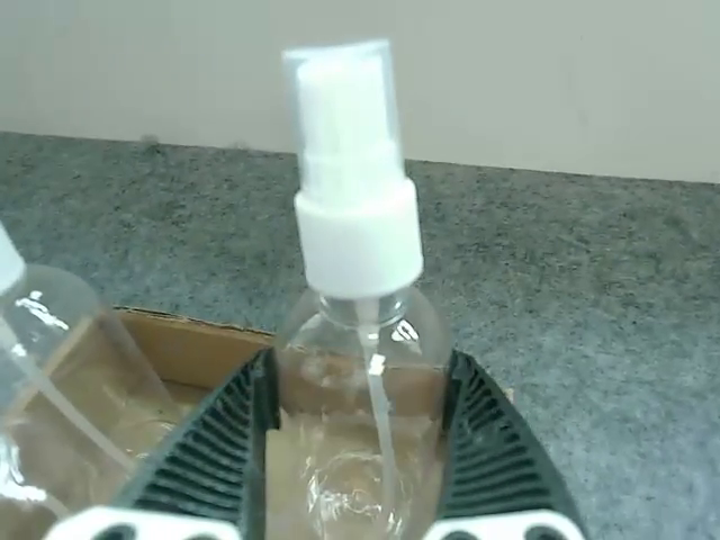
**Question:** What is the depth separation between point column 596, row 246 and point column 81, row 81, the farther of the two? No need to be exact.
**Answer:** 64 mm.

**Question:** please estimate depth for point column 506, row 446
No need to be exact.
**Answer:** 91 mm.

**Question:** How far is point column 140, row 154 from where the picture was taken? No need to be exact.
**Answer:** 325 mm.

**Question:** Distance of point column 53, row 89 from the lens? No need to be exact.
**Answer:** 322 mm.

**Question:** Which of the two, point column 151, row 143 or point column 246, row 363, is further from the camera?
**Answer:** Point column 151, row 143.

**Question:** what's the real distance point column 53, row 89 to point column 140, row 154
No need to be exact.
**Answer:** 68 mm.

